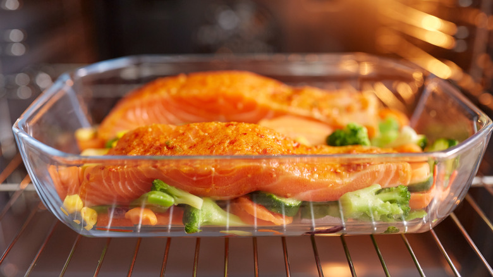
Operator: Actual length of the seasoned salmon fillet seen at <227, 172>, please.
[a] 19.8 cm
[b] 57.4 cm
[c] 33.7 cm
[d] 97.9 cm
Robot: [a]
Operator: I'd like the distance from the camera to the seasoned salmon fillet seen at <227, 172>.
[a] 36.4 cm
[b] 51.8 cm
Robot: [a]
